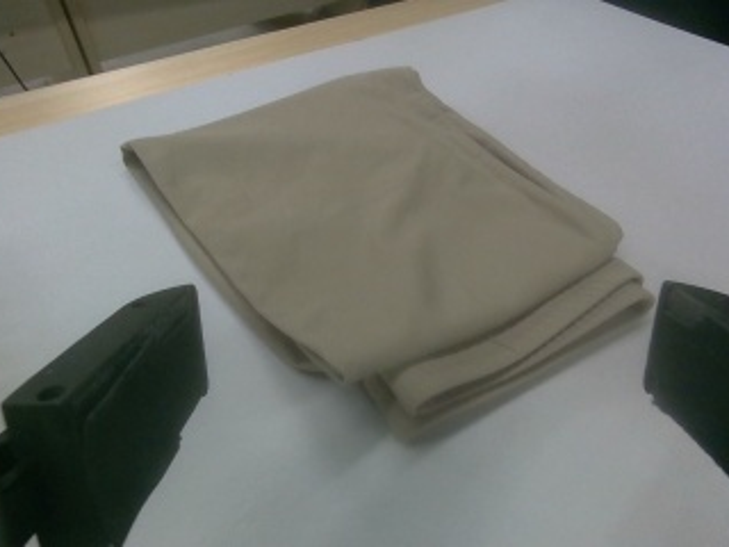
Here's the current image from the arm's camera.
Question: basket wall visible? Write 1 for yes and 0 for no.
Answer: 0

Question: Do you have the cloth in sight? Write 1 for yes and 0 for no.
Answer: 1

